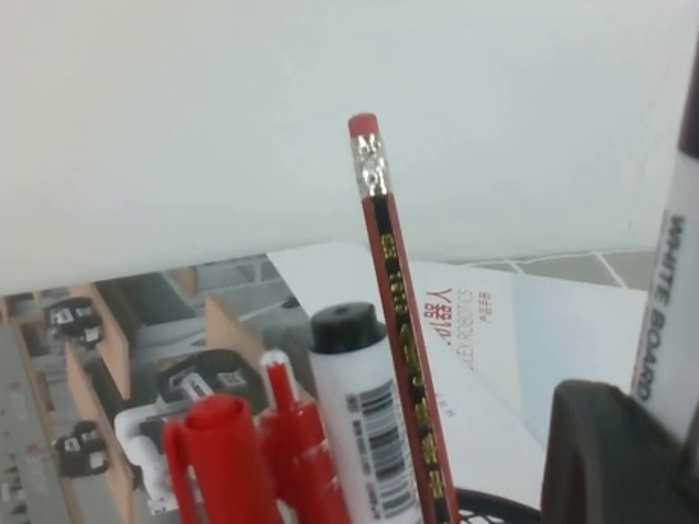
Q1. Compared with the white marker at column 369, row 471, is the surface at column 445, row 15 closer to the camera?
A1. no

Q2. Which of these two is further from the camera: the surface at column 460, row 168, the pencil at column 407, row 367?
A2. the surface at column 460, row 168

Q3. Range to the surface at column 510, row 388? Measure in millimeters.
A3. ~380 mm

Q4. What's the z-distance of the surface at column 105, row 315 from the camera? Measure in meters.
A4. ~0.398 m

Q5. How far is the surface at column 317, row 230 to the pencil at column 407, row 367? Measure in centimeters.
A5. ~26.5 cm

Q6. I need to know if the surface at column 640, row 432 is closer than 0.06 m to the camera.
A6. no

